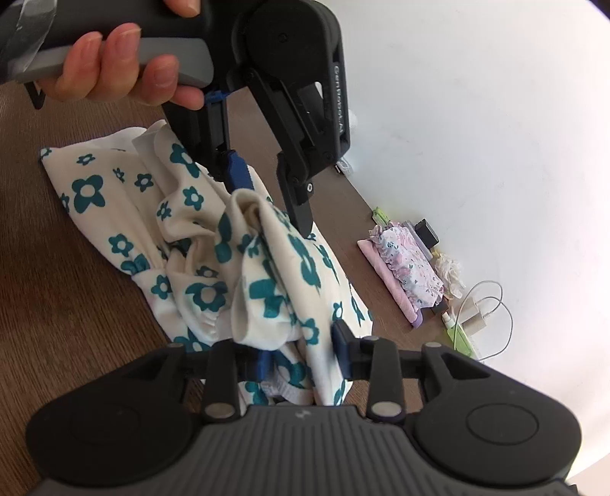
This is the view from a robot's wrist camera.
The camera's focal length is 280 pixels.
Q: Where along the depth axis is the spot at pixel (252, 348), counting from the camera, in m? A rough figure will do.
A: I'd say 0.10 m.
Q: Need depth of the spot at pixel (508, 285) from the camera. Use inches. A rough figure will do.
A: Close to 22 in.
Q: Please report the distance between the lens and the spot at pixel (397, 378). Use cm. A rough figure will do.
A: That's 7 cm.
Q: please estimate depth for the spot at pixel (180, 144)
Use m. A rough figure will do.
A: It's about 0.16 m away.
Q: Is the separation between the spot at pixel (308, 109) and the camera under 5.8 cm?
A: nope
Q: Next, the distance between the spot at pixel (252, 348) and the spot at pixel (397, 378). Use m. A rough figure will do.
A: roughly 0.05 m
